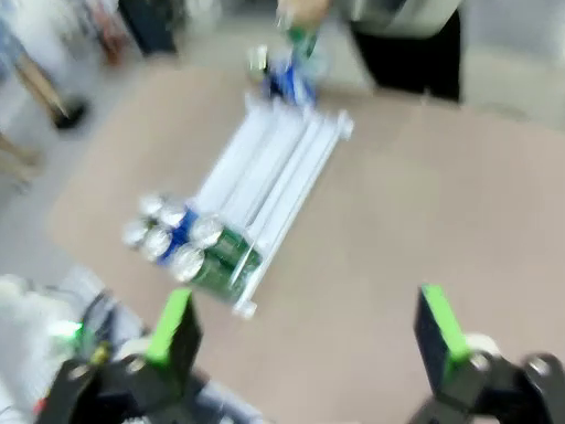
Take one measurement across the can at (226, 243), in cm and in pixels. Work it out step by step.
Actual size ≈ 4.6 cm
Endpoints: (217, 257), (235, 231)
Size in pixels = √((235 − 217)² + (257 − 231)²) = 32 px
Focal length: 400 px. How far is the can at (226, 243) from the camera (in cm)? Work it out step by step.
Depth = focal length × actual size / size in pixels = 400 × 4.6 / 32 = 57.5 cm
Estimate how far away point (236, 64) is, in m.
2.451
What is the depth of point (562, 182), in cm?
53.9
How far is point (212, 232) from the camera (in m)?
0.529
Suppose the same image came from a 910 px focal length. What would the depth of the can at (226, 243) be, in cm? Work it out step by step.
Depth = focal length × actual size / size in pixels = 910 × 4.6 / 32 = 130.8 cm
